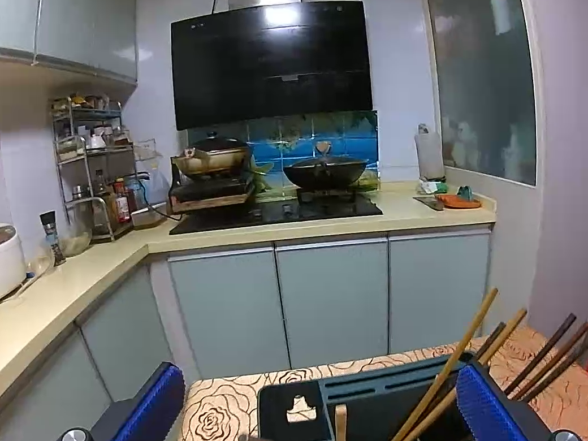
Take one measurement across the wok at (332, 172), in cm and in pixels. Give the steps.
Physical size ~ 28.4 cm
Edges: (286, 174), (363, 172)
Size in pixels = sqrt((363 - 286)**2 + (174 - 172)**2) = 77 px
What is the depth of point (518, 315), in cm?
24.3
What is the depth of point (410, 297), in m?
1.19
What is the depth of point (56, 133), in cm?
98.1
